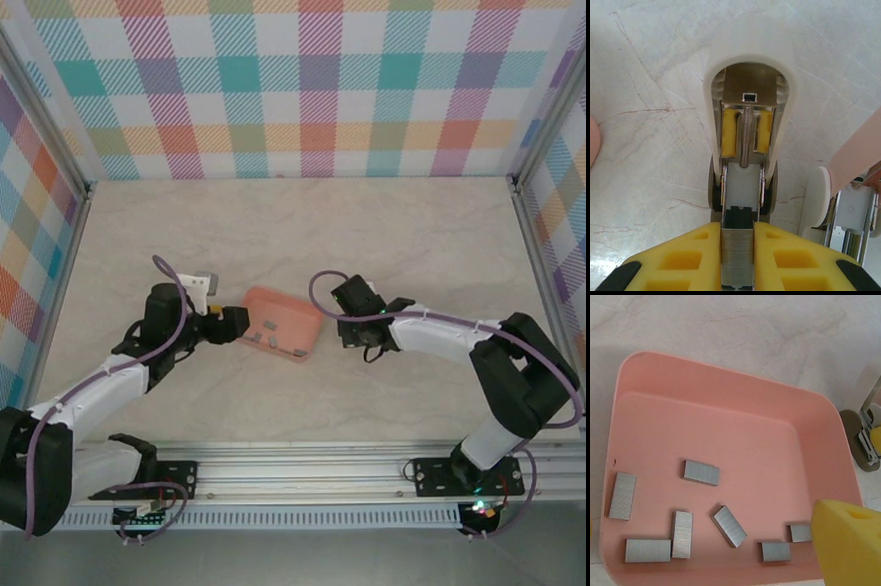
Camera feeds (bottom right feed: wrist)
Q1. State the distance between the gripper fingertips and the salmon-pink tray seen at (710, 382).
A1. 135 mm.

